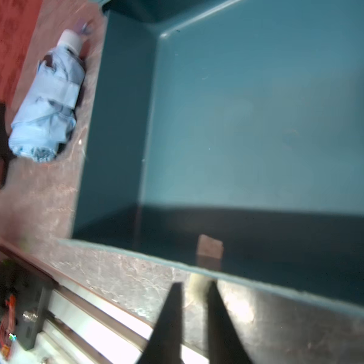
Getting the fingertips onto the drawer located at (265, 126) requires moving 5.0 cm right, 5.5 cm up and 7.8 cm forward.
